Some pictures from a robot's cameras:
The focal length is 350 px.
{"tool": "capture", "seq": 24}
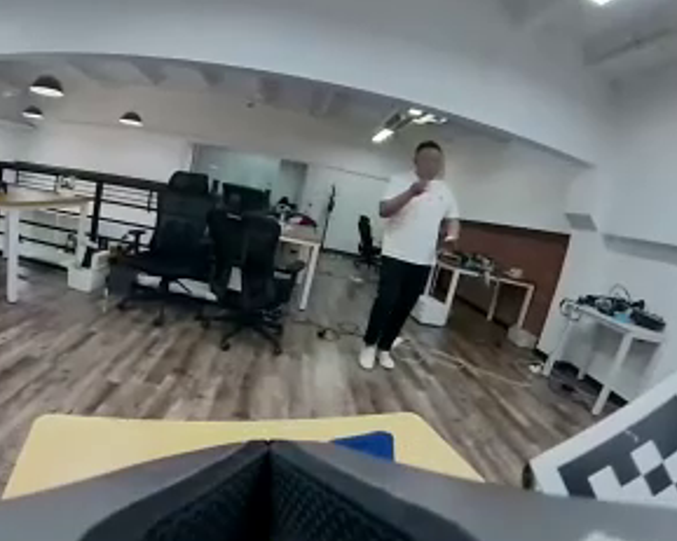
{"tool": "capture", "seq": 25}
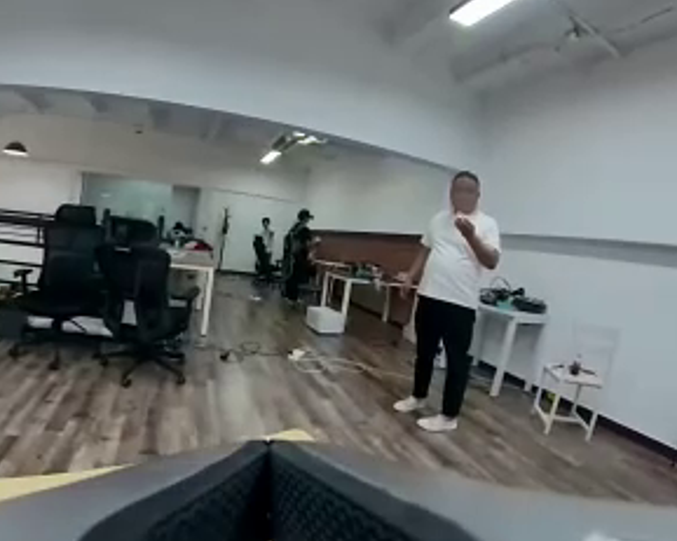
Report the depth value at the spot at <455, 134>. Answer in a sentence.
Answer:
I'd say 391 cm.
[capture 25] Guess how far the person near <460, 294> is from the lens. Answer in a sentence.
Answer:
It's roughly 226 cm from the lens.
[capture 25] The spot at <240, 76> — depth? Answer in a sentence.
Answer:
I'd estimate 284 cm.
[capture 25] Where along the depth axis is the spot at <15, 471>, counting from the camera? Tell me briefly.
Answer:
About 94 cm from the camera.
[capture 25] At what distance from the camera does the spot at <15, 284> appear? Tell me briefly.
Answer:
Depth: 230 cm.
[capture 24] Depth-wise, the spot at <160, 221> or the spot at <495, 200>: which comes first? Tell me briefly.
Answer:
the spot at <160, 221>
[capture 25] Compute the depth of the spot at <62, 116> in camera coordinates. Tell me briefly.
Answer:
Roughly 383 cm from the viewpoint.
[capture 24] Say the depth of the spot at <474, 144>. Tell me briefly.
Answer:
603 cm from the camera.
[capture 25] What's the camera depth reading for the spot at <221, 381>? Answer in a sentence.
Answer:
Its depth is about 239 cm.
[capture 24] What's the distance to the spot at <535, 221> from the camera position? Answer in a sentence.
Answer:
It's 460 cm away.
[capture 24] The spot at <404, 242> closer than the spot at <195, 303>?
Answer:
Yep
